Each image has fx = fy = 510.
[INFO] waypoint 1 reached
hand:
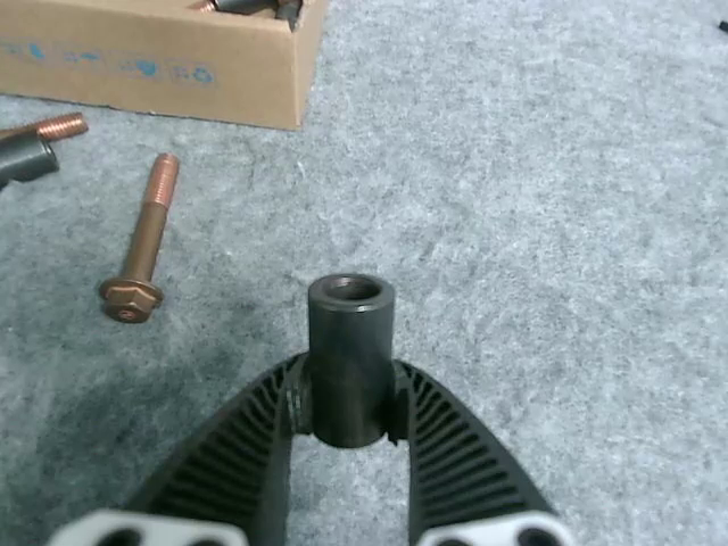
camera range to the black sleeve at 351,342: 112 mm
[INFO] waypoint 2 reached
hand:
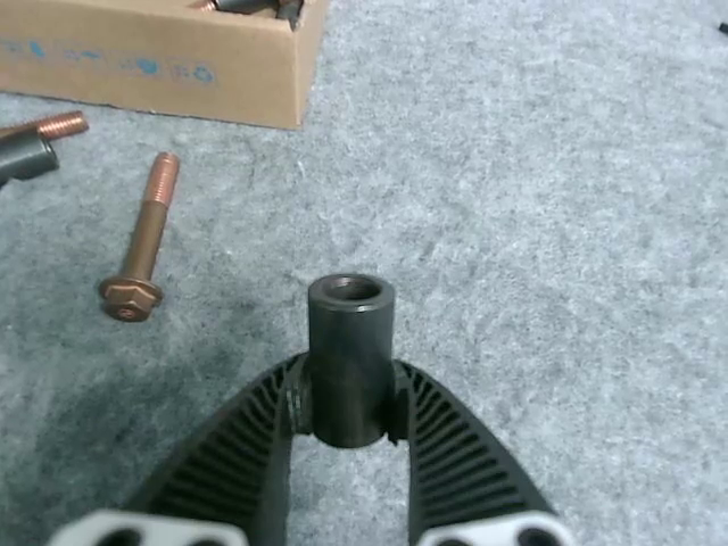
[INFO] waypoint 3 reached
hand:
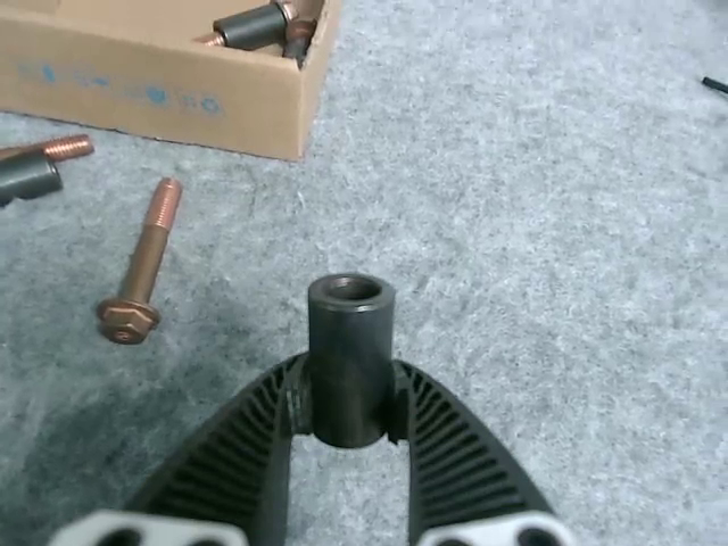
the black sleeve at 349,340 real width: 18 mm
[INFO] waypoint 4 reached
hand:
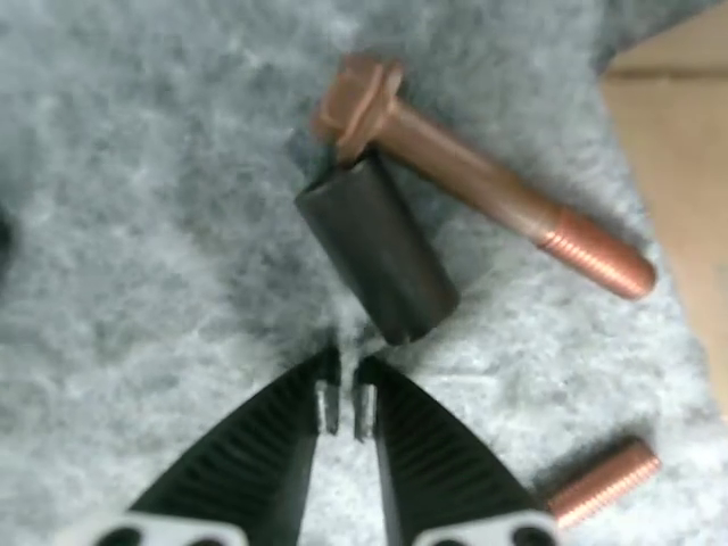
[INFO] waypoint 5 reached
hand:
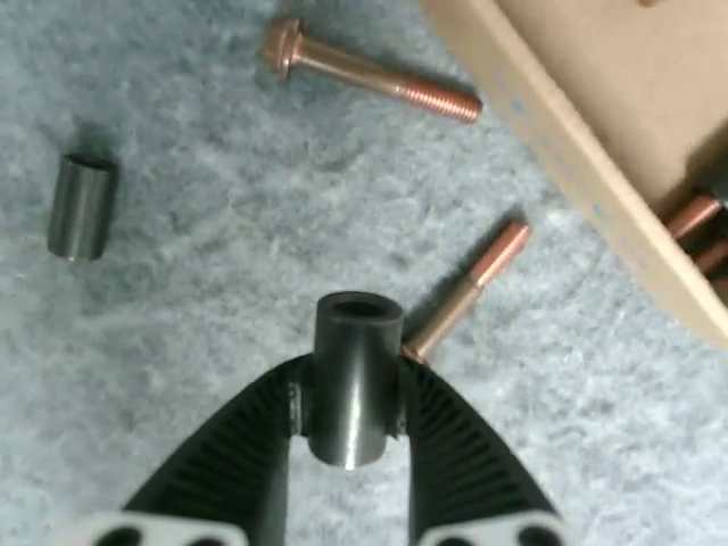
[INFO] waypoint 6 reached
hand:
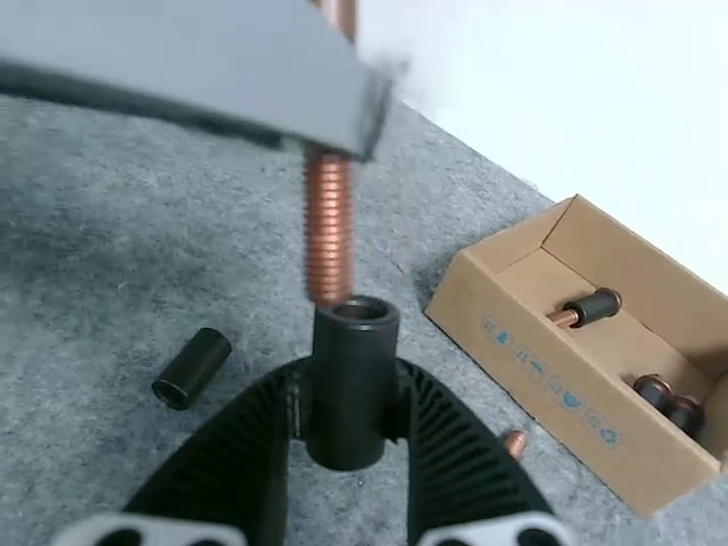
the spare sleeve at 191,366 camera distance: 217 mm
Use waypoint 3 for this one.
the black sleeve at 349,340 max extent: 41 mm
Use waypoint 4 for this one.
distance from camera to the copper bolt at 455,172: 84 mm
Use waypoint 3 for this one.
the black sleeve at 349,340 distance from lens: 112 mm
